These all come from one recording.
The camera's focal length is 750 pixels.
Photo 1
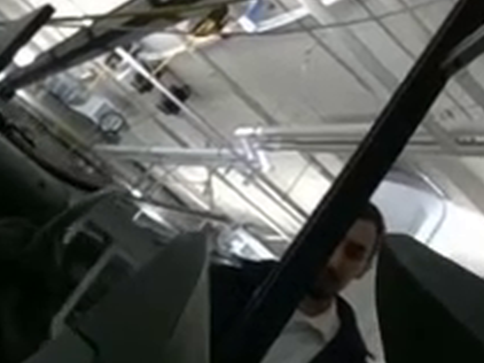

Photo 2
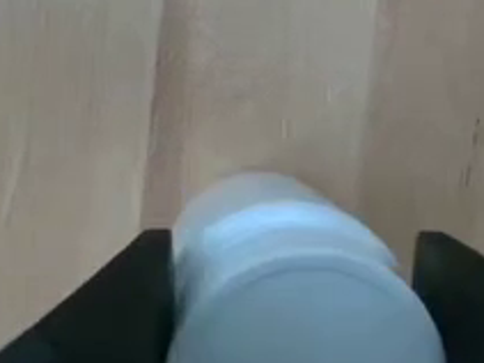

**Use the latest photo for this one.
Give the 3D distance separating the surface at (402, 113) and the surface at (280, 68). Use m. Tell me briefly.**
Close to 0.03 metres.

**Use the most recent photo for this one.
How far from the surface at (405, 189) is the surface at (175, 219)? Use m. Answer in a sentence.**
They're about 0.06 metres apart.

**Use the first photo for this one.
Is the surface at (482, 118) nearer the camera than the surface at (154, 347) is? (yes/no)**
No

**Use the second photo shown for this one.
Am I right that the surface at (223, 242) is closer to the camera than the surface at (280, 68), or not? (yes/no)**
Yes

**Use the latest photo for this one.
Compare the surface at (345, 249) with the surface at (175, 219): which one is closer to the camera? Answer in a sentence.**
It's the surface at (345, 249).

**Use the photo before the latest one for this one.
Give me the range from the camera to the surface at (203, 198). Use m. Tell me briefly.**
5.98 metres, roughly.

